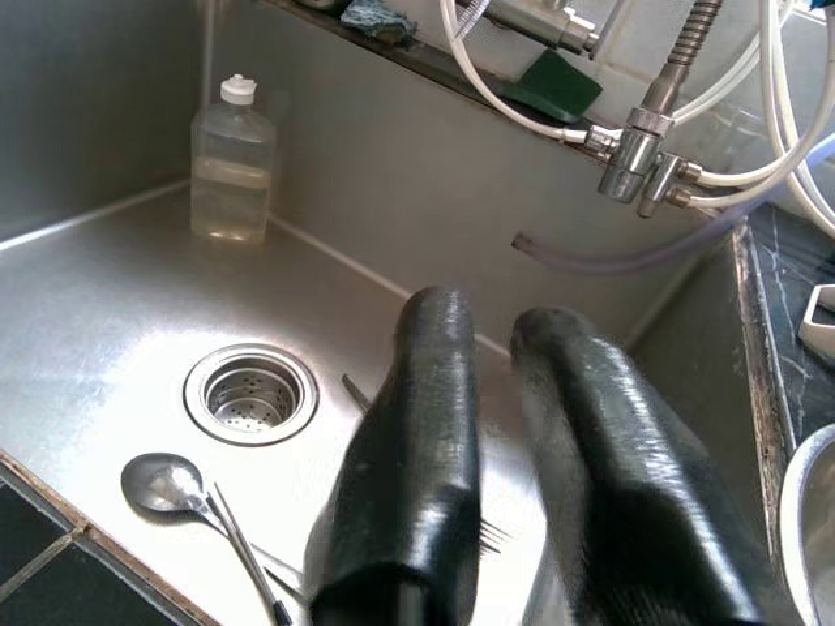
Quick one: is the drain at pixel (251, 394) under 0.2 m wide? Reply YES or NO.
YES
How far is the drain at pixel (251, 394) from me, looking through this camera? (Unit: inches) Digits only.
18.3
